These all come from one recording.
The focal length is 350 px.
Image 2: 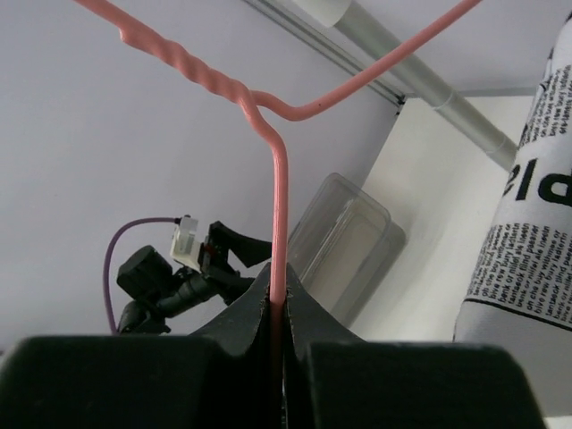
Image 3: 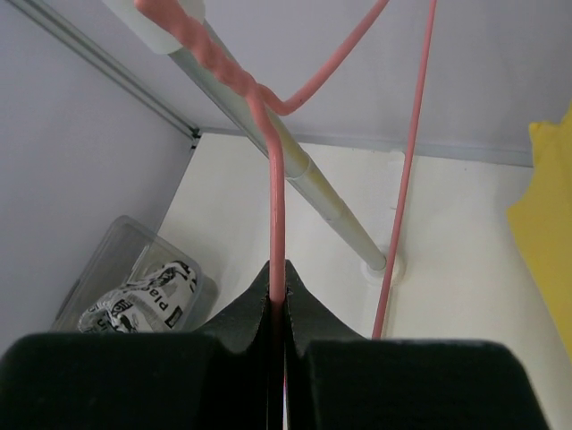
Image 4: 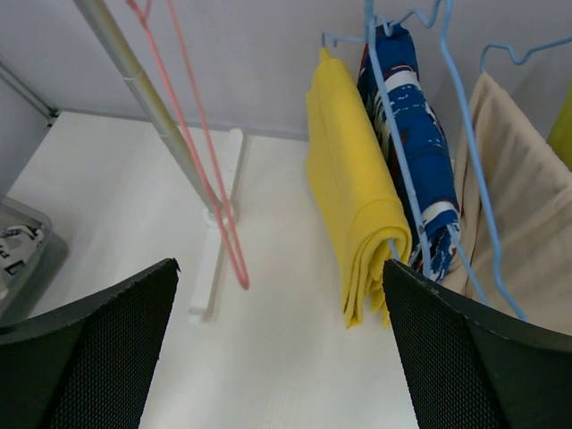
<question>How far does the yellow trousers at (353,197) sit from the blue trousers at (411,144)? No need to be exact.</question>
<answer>The actual distance between the blue trousers at (411,144) and the yellow trousers at (353,197) is close to 8 centimetres.</answer>
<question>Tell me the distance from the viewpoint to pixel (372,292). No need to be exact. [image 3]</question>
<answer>Relative to the camera, pixel (372,292) sits at a depth of 49 centimetres.</answer>
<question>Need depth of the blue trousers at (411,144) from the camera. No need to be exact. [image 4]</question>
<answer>The camera sees the blue trousers at (411,144) at a depth of 32 centimetres.</answer>
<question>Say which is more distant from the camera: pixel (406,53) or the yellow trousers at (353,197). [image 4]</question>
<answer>Given pixel (406,53) and the yellow trousers at (353,197), the farther one from the lens is pixel (406,53).</answer>
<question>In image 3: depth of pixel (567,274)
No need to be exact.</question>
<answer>The camera sees pixel (567,274) at a depth of 31 centimetres.</answer>
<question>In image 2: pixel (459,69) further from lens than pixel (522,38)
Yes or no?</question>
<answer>Yes</answer>
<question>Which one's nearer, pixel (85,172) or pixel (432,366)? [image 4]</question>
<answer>Between pixel (85,172) and pixel (432,366), the one closer to the camera is pixel (432,366).</answer>
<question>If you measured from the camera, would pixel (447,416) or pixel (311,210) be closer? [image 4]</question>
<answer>Of pixel (447,416) and pixel (311,210), nearest the camera position is pixel (447,416).</answer>
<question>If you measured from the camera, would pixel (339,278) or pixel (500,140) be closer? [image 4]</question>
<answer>In the comparison between pixel (339,278) and pixel (500,140), the closer to the camera is pixel (500,140).</answer>
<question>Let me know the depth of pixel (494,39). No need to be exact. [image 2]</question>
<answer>The range from the camera to pixel (494,39) is 53 centimetres.</answer>
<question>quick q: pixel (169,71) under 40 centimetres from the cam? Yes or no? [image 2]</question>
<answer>No</answer>
